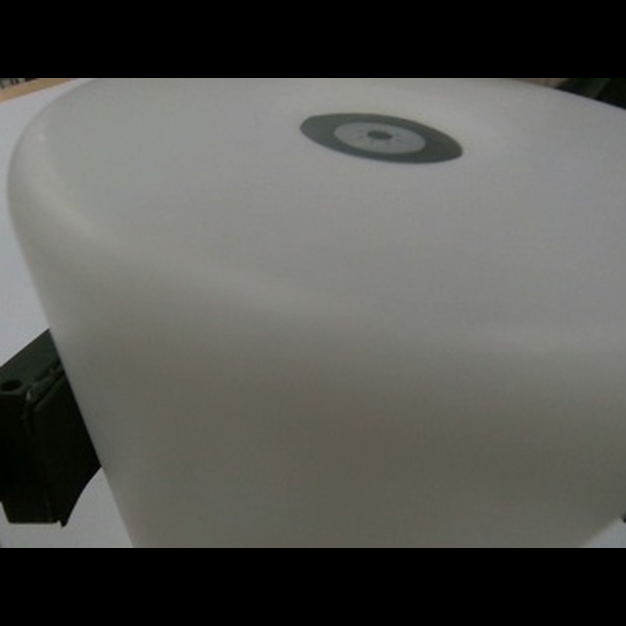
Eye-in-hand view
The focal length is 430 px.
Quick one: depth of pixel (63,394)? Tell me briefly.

The depth is 7.1 centimetres.

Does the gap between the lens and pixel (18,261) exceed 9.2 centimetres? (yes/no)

Yes

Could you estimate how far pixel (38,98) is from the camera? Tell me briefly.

38.5 centimetres, roughly.

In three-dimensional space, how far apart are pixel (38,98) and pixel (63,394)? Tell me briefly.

Roughly 44.3 centimetres.

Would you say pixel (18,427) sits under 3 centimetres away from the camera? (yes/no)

No

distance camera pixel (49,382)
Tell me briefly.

That's 7.0 centimetres.

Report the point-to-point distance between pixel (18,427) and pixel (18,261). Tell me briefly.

approx 18.7 centimetres

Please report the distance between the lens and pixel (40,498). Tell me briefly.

Its depth is about 7.1 centimetres.

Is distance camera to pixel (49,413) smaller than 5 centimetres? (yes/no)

No

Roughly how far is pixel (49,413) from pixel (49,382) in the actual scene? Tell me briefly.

Roughly 0.5 centimetres.

